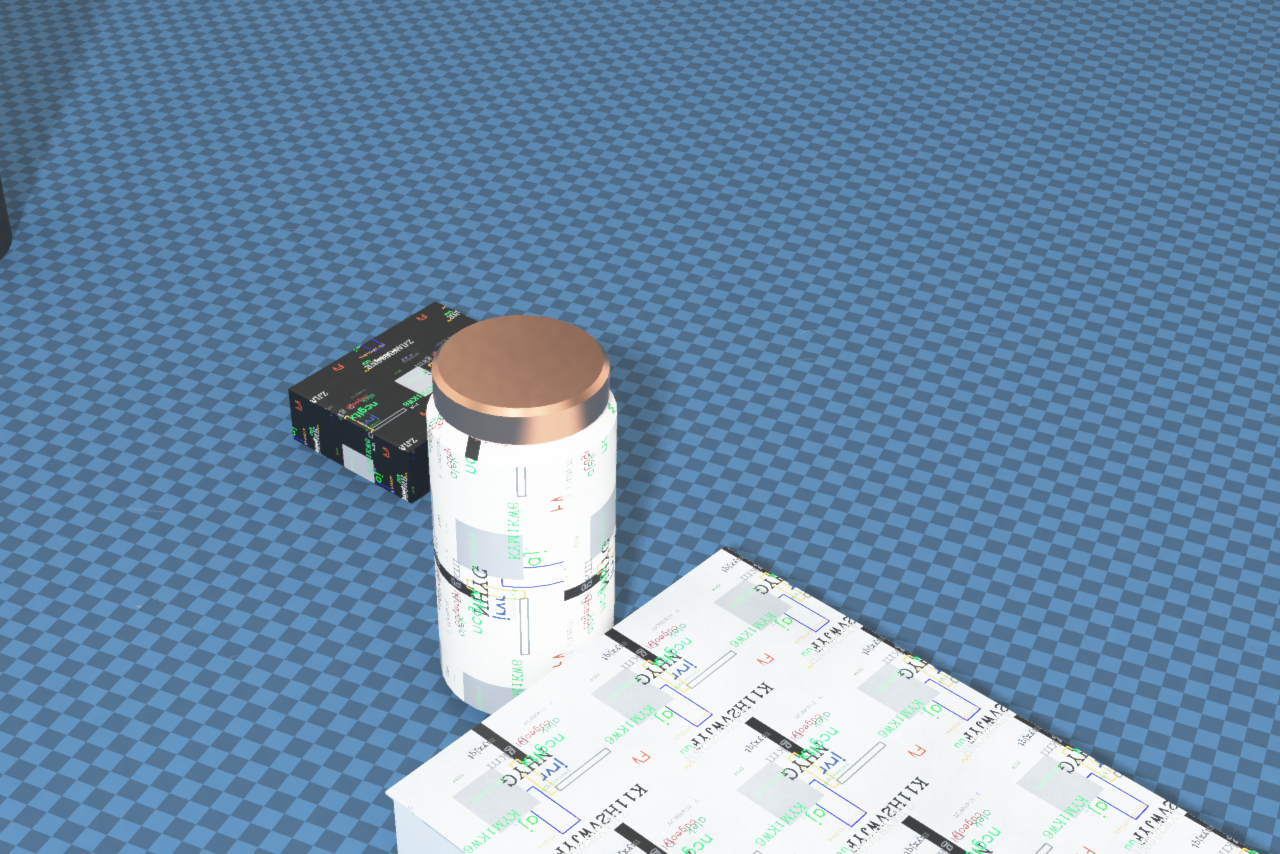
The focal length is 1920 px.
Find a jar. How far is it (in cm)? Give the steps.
Location: (520, 502)
Opposite edges: (515, 315), (537, 681)
Size in pixels = sqrt((537 - 515)^2 + (681 - 315)^2) = 367 px
Actual size: about 12.9 cm
Depth = focal length * actual size / size in pixels = 1920 * 12.9 / 367 = 67.5 cm
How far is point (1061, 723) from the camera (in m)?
0.696
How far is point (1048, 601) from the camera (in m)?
0.750
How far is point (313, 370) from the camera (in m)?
0.869
